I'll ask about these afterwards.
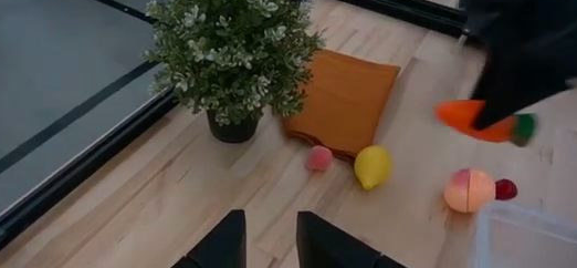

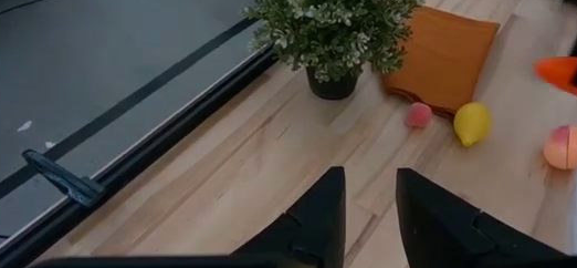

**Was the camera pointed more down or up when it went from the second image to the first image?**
up

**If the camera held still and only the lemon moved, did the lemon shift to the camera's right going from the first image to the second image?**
yes

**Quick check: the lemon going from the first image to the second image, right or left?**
right

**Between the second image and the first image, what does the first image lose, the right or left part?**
left

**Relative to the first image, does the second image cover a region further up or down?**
down

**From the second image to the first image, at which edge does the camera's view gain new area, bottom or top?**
top

